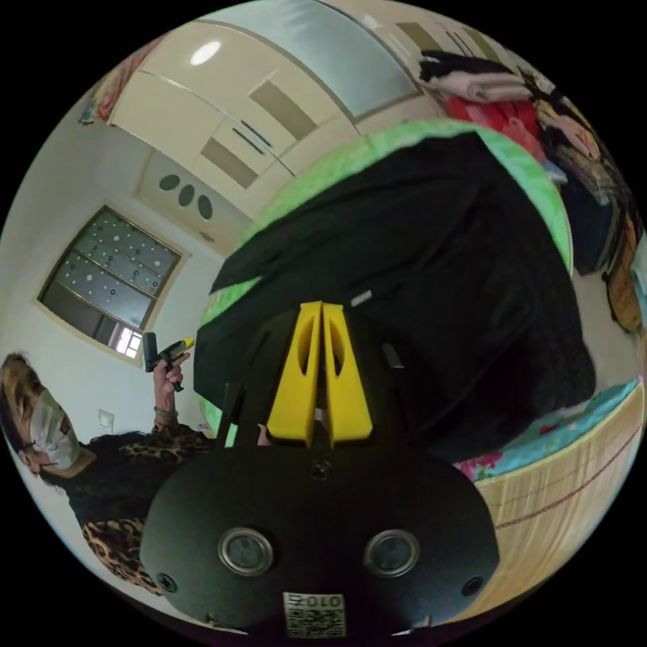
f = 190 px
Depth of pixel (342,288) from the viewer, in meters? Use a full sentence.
Seen from the camera, pixel (342,288) lies at a depth of 0.265 m.
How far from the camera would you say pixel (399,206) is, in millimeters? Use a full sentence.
In this image, the depth of pixel (399,206) is roughly 243 mm.
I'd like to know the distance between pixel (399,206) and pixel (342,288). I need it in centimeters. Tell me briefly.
Straight-line distance, pixel (399,206) to pixel (342,288): 16.3 cm.
